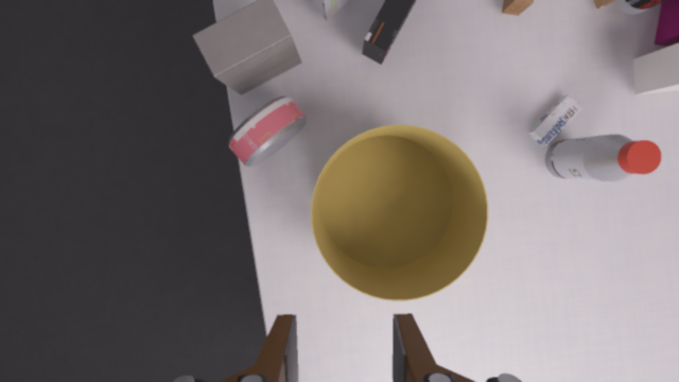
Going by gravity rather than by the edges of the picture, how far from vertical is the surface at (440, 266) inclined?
about 0°
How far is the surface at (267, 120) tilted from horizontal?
about 14°
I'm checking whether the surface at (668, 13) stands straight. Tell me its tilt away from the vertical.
about 0°
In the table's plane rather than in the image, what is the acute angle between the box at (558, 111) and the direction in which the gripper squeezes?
about 46°
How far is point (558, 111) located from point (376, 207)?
about 24 centimeters
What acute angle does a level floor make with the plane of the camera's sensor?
about 4°
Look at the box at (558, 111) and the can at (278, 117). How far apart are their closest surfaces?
about 26 centimeters
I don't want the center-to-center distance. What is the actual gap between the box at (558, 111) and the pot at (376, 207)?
about 11 centimeters
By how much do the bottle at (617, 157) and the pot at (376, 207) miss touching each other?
about 11 centimeters
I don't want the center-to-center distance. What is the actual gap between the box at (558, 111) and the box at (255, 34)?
about 28 centimeters
